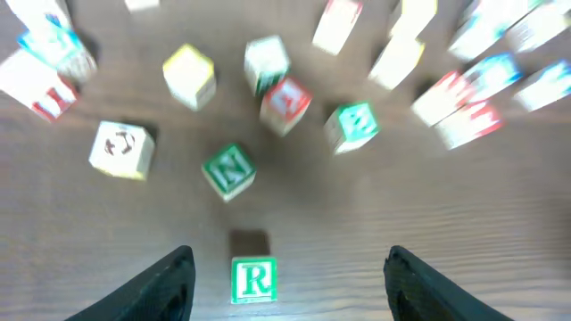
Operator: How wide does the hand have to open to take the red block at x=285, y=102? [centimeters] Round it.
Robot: 3 centimeters
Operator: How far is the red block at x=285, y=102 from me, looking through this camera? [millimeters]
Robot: 235 millimeters
